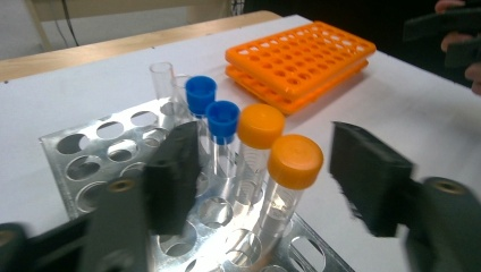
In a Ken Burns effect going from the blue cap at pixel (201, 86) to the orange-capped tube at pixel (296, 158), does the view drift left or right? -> Right
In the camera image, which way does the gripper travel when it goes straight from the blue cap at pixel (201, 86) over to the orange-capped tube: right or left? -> Right
